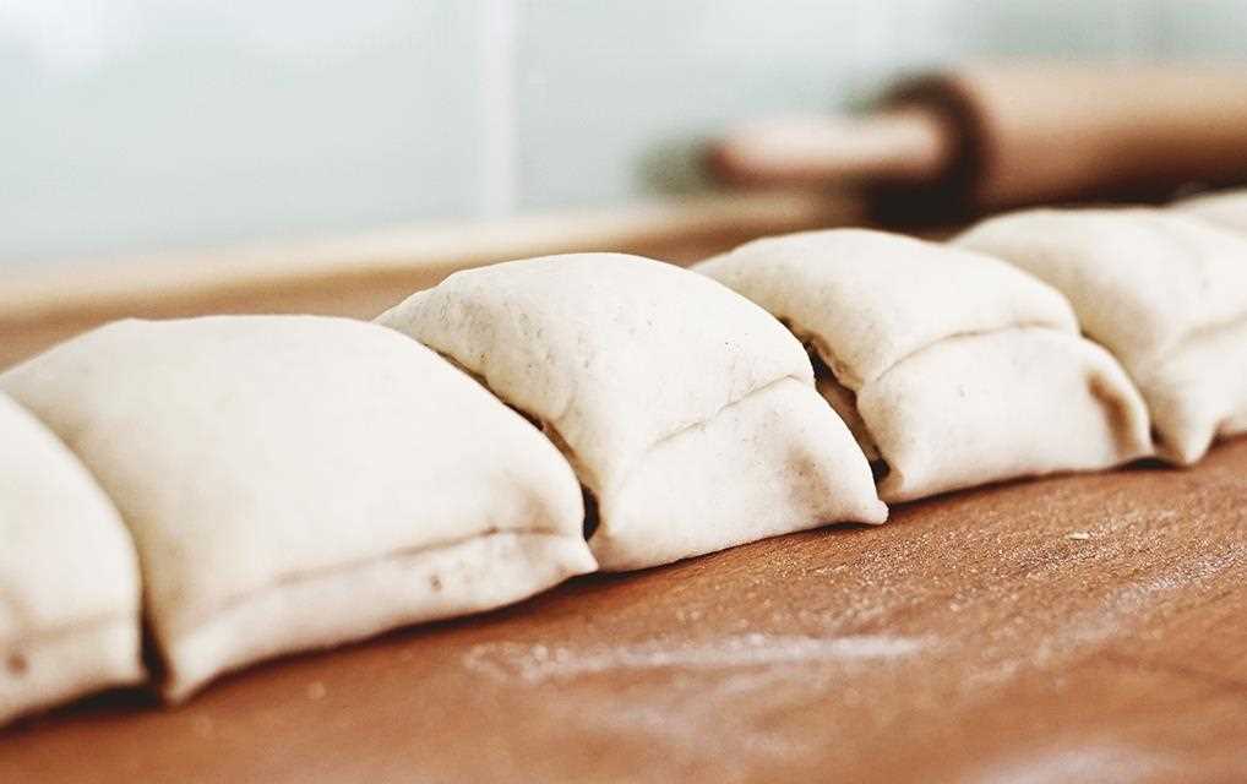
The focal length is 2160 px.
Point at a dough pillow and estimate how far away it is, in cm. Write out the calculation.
Pixel: (654, 399)
Edge pixels: (441, 283), (883, 518)
Size in the image = √((883 - 441)² + (518 - 283)²) = 501 px
True size ≈ 7.9 cm
Distance = focal length · true size / size in the image = 2160 · 7.9 / 501 = 34.1 cm
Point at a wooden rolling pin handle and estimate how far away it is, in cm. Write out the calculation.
Pixel: (837, 148)
Edge pixels: (709, 158), (954, 141)
Size in the image = √((954 - 709)² + (158 - 141)²) = 246 px
True size ≈ 8.3 cm
Distance = focal length · true size / size in the image = 2160 · 8.3 / 246 = 72.9 cm
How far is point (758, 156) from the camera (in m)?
0.711
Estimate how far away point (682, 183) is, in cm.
72.7
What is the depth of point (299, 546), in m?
0.292
